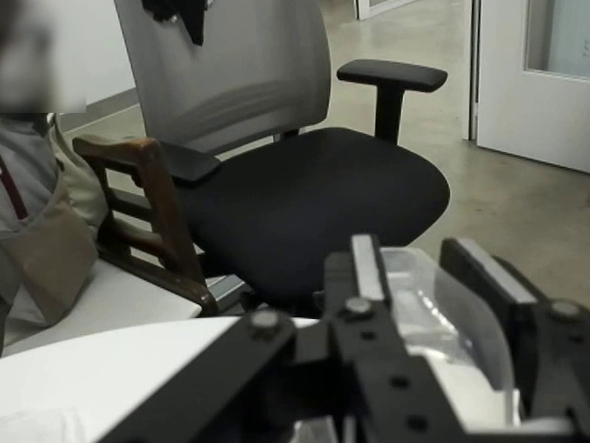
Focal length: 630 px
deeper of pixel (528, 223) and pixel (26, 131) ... Pixel (528, 223).
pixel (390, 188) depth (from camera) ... 1.196 meters.
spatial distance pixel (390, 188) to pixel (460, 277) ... 1.046 meters.
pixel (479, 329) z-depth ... 0.147 meters.
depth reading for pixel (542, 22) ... 2.143 meters.
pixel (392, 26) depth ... 3.788 meters.
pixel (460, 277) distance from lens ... 0.162 meters.
